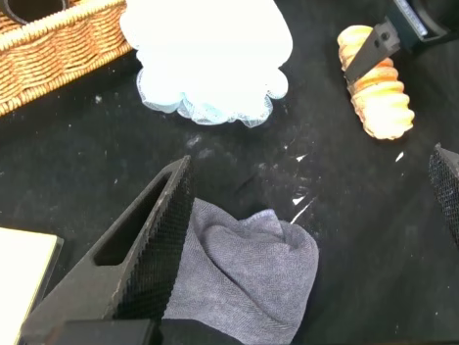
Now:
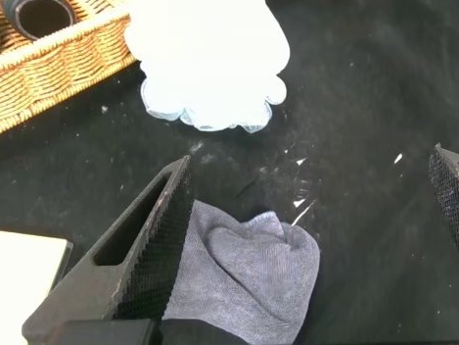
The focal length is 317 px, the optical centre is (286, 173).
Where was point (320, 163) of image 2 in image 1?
[320, 160]
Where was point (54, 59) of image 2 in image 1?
[45, 45]
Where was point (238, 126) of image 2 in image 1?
[237, 121]
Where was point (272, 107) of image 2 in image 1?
[273, 101]
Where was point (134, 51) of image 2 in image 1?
[129, 39]
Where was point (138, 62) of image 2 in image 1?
[134, 50]
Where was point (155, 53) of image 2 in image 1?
[152, 39]
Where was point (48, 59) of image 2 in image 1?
[38, 45]
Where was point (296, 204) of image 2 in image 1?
[295, 202]
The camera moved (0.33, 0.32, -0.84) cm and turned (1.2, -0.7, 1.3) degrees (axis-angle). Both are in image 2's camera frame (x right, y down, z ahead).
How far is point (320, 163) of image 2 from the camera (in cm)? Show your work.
In image 1: (320, 160)
Lens distortion: small
Without the rotation = (320, 160) rotated by (-1.2, 0.7, -1.3) degrees = (324, 166)
Disparity in x = 324 − 320 = 4 px, too small to triangulate
Depth by eye ≈ 34.3 cm
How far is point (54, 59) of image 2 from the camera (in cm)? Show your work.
In image 1: (45, 45)
Lens distortion: small
Without the rotation = (45, 45) rotated by (-1.2, 0.7, -1.3) degrees = (50, 59)
Disparity in x = 50 − 54 = -4 px, too small to triangulate
Depth by eye ≈ 23.9 cm
